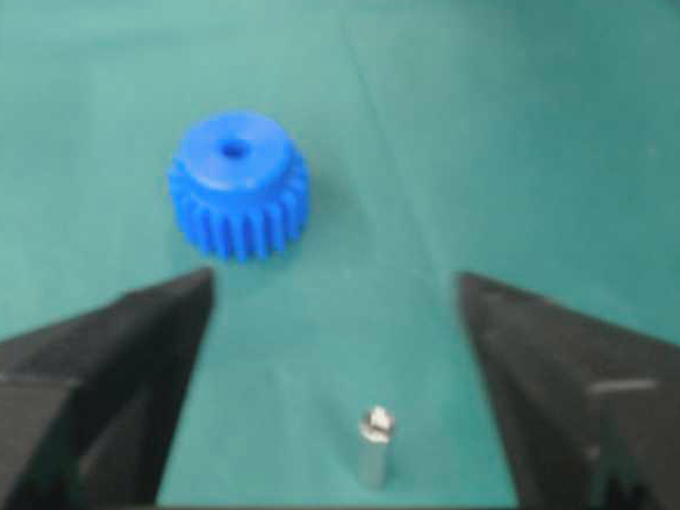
Q1. depth of pixel (393, 449)
(Unit: mm)
A1. 299 millimetres.

Q2. Say the depth of pixel (486, 196). (Unit: mm)
A2. 385 millimetres.

Q3. If I'm looking through this camera, how far away is pixel (510, 92)? (Unit: mm)
A3. 436 millimetres.

